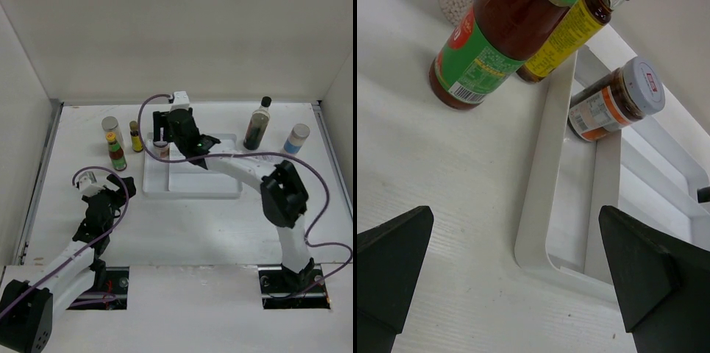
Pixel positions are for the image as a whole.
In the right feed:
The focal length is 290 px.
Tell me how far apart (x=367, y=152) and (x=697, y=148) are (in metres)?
0.643

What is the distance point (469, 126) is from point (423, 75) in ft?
0.188

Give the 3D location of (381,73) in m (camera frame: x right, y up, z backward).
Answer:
(-0.118, 0.080, -0.218)

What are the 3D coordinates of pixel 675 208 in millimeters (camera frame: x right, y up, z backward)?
(234, -53, -477)

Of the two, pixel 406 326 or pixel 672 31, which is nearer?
pixel 406 326

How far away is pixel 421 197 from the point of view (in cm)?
21.2

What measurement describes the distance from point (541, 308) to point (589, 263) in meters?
0.074

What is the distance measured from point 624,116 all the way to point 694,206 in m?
0.257

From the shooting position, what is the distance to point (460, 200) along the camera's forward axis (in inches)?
9.16

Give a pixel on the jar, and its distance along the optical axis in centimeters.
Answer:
(617, 99), 29.8 centimeters

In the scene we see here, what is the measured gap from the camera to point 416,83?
0.236 metres

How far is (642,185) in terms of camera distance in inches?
16.72

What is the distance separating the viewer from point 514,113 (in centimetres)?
29.9

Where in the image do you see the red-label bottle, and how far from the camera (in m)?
(478,50), 0.195 m

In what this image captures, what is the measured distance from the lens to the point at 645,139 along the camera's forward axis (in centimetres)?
46.8

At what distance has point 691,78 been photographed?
2.053ft

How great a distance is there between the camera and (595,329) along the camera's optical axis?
0.947 ft

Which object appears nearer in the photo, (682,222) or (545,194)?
(545,194)

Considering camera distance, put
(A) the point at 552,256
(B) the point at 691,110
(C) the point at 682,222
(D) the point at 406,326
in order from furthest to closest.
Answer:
(B) the point at 691,110 > (C) the point at 682,222 > (A) the point at 552,256 > (D) the point at 406,326
